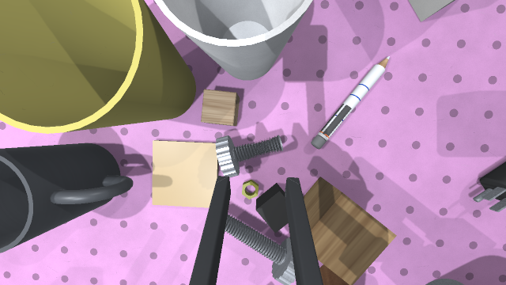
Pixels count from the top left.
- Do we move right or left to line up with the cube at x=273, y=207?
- right
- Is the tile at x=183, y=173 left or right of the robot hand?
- left
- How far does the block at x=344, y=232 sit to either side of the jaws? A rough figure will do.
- 7 cm to the right
